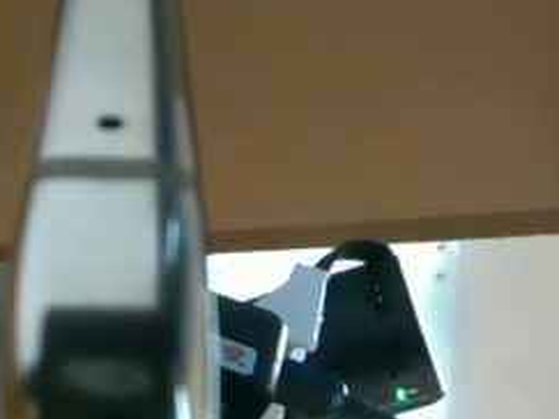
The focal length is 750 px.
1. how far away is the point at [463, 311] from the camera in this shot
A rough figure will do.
about 311 centimetres
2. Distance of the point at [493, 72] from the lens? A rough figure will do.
about 90 centimetres
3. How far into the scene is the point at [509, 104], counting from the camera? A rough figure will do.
about 93 centimetres
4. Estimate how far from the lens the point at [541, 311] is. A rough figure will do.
about 313 centimetres
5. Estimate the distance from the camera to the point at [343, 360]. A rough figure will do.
about 29 centimetres
